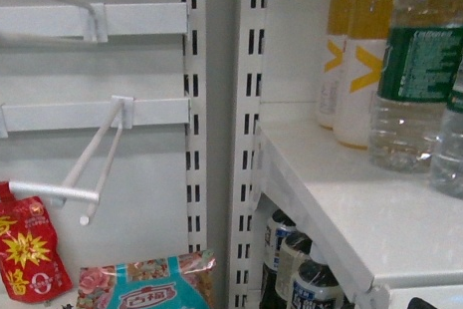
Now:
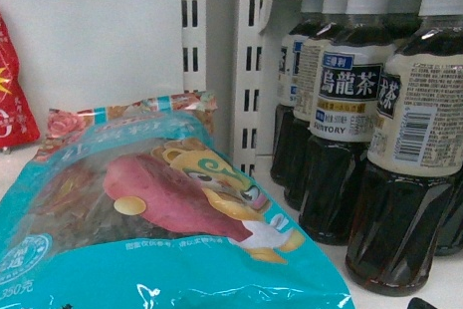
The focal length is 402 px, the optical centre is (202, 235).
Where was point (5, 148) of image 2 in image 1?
[45, 301]
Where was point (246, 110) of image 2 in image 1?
[239, 256]
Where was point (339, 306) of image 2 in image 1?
out of view
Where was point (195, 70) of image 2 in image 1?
[198, 230]
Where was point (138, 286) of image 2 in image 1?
out of view
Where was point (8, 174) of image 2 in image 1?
out of view
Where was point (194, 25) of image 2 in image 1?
[197, 200]
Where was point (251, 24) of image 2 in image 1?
[243, 199]
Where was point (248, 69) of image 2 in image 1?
[241, 229]
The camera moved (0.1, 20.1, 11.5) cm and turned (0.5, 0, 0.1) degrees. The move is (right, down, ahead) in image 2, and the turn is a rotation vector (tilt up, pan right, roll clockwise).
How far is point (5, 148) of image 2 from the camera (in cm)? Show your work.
In image 1: (45, 301)
Lens distortion: small
With the camera's turn undone = (45, 301) rotated by (-0.5, 0, -0.1) degrees = (45, 305)
Disparity in y = 305 - 148 = 157 px
Pixels from centre = 305 - 235 = 70 px
Depth = (focal length · move down - pixels from centre · move ahead) / disparity = (402 · 20.1 - 70 · 11.5) / 157 = (8080.2 - 805) / 157 = 7275.2 / 157 = 46.3 cm
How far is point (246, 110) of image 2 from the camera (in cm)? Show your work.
In image 1: (239, 256)
Lens distortion: small
With the camera's turn undone = (239, 256) rotated by (-0.5, 0, -0.1) degrees = (239, 259)
Disparity in y = 259 - 110 = 149 px
Pixels from centre = 259 - 235 = 24 px
Depth = (focal length · move down - pixels from centre · move ahead) / disparity = (402 · 20.1 - 24 · 11.5) / 149 = (8080.2 - 276) / 149 = 7804.2 / 149 = 52.4 cm
